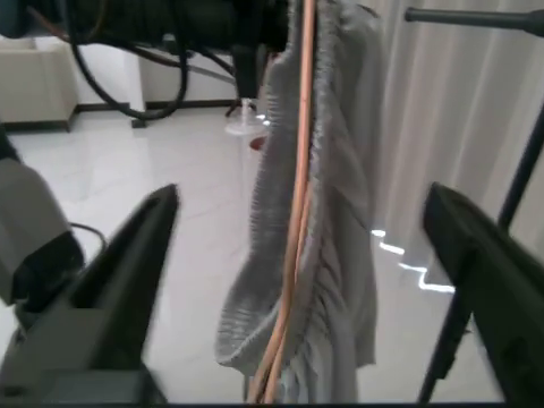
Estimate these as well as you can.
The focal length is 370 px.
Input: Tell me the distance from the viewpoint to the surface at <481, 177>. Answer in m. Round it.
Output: Roughly 1.33 m.
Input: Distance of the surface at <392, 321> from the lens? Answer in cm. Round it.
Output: Roughly 142 cm.
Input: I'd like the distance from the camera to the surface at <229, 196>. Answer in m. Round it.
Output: Roughly 2.17 m.
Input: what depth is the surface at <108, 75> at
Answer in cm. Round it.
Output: Roughly 311 cm.
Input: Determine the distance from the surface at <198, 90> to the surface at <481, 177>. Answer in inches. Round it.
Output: Roughly 104 in.
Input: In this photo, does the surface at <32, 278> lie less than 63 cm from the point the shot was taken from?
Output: Yes.
